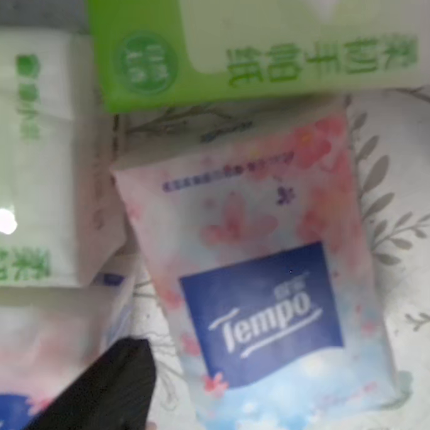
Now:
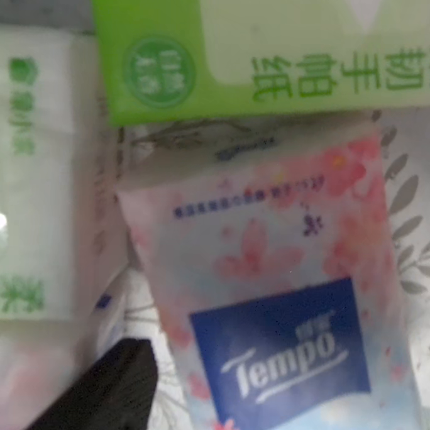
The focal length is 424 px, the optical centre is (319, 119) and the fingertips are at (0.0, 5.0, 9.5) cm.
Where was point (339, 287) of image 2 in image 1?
[311, 250]
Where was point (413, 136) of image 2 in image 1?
[382, 119]
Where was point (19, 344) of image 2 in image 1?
[45, 312]
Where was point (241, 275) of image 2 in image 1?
[224, 241]
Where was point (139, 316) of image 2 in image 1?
[141, 291]
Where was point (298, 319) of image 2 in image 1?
[276, 280]
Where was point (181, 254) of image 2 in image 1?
[171, 224]
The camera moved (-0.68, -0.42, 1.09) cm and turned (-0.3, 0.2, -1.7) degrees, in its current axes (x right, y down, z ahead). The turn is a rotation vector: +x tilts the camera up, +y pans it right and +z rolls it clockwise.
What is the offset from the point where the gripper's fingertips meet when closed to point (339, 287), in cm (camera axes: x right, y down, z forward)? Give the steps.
Same point in image 1: (311, 250)
Lens distortion: small
Corrected for the turn = (311, 250) rotated by (0.3, -0.2, 1.7) degrees = (306, 247)
Disparity in y = 247 − 287 = -40 px
Pixels from centre = 247 − 119 = 128 px
Depth = (focal length × move down − pixels from centre × move ahead) ÷ disparity = (424 × (-0.42) − 128 × 1.09) ÷ (-40) = (-178.08 − 139.52) ÷ (-40) = -317.6 ÷ (-40) = 7.9 cm
Right of the camera ≈ 0.4 cm
Down from the camera ≈ 2.9 cm
From the fingertips = (right, down, depth) − fingertips = (0.4, 2.9, 7.9) − (0.0, 5.0, 9.5) = (0.4, -2.1, -1.6) cm
Would closing now pinch that exact spot? no
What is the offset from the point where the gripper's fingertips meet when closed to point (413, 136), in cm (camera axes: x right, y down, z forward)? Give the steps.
Same point in image 1: (382, 119)
Lens distortion: small
Corrected for the turn = (382, 119) rotated by (0.3, -0.2, 1.7) degrees = (380, 119)
Disparity in x = 380 − 413 = -33 px
Pixels from centre = 380 − 319 = 61 px
Depth = (focal length × move right − pixels from centre × move ahead) ÷ disparity = (424 × (-0.68) − 61 × 1.09) ÷ (-33) = (-288.32 − 66.49) ÷ (-33) = -354.81 ÷ (-33) = 10.8 cm
Right of the camera = (x − centre x) × depth ÷ focal length = (413 − 319) × 10.8 ÷ 424 = 2.4 cm
Down from the camera = (y − centre y) × depth ÷ focal length = (136 − 119) × 10.8 ÷ 424 = 0.4 cm
From the fingertips = (right, down, depth) − fingertips = (2.4, 0.4, 10.8) − (0.0, 5.0, 9.5) = (2.4, -4.6, 1.3) cm
Would closing now pinch that exact spot? no
